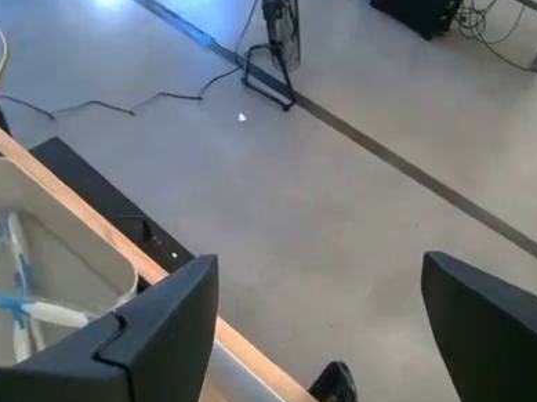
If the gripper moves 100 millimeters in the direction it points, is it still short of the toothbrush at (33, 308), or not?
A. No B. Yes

B. Yes

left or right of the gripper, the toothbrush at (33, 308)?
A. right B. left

B. left

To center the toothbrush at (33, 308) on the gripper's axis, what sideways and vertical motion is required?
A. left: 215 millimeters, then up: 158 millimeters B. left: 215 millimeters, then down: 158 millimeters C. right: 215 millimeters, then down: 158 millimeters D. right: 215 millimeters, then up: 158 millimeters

B. left: 215 millimeters, then down: 158 millimeters

